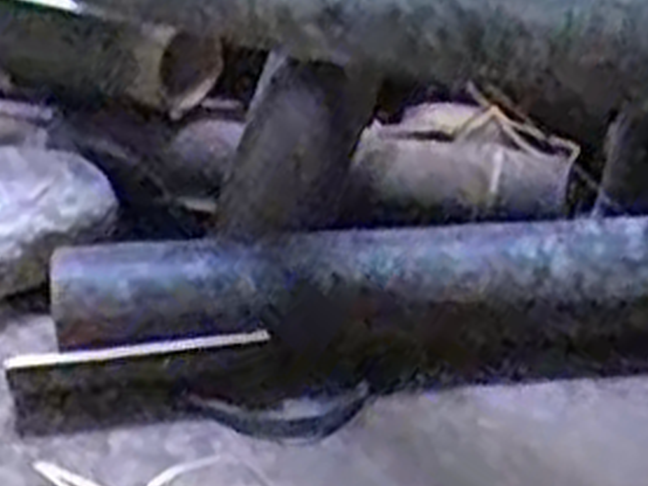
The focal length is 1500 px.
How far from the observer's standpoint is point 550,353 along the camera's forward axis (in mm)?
898

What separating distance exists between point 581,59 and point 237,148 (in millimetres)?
412

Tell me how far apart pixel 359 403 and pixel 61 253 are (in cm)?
19.6

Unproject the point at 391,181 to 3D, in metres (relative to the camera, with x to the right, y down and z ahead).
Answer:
(0.045, -0.041, 0.991)

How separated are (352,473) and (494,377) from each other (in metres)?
0.115

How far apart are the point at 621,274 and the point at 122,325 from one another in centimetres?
29.4

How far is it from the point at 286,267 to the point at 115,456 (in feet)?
0.490

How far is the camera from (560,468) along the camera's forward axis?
0.854 m

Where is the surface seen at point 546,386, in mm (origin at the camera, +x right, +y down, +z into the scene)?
(131, 85, 897)

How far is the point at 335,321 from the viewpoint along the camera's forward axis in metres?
0.891

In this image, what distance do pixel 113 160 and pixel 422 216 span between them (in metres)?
0.207

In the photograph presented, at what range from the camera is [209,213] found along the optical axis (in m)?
0.983

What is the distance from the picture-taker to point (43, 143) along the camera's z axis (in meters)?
0.995

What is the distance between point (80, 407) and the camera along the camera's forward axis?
866 millimetres

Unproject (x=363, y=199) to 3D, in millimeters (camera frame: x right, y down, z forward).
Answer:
(26, -29, 1002)

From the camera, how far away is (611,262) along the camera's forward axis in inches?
34.97

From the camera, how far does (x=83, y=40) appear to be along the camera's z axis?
0.941m

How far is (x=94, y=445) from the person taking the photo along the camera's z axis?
2.828ft
